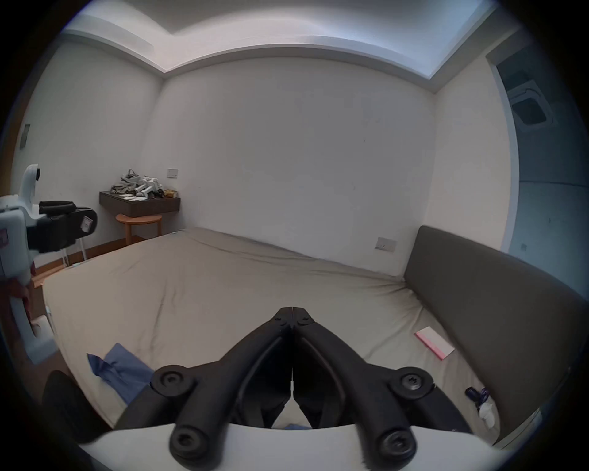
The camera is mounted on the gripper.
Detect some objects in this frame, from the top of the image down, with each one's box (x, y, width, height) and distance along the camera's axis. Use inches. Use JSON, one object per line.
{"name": "white wall socket", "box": [167, 168, 12, 10], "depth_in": 59.3}
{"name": "white wall socket", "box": [375, 237, 22, 15], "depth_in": 52.4}

